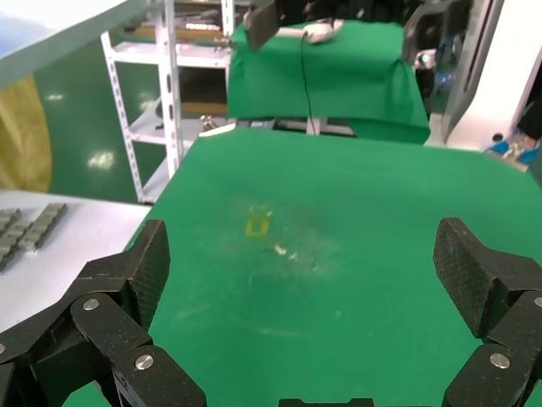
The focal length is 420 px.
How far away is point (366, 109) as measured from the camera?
1.350 meters

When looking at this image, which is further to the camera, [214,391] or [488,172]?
[488,172]

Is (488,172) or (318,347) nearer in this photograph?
(318,347)

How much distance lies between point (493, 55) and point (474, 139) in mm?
380

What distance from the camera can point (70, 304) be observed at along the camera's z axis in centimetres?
10.9

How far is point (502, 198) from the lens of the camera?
0.651m

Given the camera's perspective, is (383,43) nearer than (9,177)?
No

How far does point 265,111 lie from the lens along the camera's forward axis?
1.392 meters

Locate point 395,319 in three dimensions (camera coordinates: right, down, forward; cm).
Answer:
(13.6, 12.7, 45.9)

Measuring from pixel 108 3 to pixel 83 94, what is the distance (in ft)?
8.955

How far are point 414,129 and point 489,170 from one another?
68.3 centimetres

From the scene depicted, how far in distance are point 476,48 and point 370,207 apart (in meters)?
1.582

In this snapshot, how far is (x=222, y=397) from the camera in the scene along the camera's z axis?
1.259 feet

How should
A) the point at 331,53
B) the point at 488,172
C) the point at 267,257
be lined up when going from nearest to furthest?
the point at 267,257, the point at 488,172, the point at 331,53

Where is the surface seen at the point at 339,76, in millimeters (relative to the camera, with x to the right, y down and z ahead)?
(210, -393, 1298)

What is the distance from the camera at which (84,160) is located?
226.2 centimetres

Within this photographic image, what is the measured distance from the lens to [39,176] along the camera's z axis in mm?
825

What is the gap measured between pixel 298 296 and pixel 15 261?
0.457 metres

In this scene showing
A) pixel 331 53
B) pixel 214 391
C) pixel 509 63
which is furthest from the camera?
pixel 509 63

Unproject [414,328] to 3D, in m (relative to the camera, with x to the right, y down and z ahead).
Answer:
(0.154, 0.134, 0.451)

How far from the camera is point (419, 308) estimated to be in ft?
1.553

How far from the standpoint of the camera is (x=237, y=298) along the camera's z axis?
47.3 centimetres

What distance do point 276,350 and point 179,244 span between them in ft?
0.633
